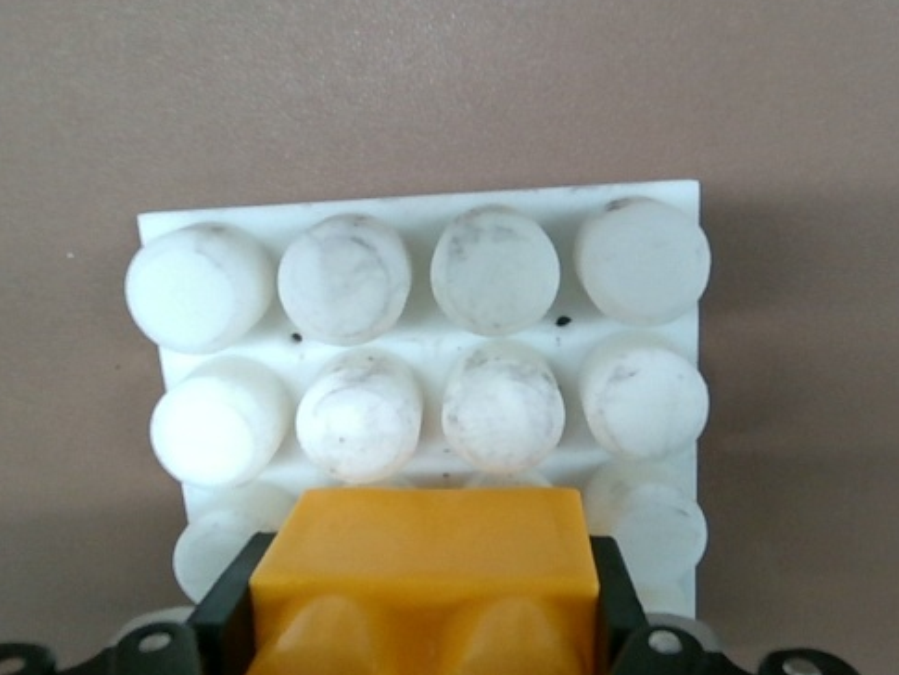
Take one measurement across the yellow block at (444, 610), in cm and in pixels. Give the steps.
True span: about 5.9 cm
Edges: (254, 610), (594, 610)
Span in pixels = 594 - 254 = 340 px
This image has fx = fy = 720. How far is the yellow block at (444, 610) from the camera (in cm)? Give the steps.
Depth = focal length * true span / span in pixels = 720 * 5.9 / 340 = 12.5 cm
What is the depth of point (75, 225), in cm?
16.0
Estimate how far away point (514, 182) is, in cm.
15.8
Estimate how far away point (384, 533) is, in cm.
13.8
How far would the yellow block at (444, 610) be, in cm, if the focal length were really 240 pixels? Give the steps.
Depth = focal length * true span / span in pixels = 240 * 5.9 / 340 = 4.2 cm
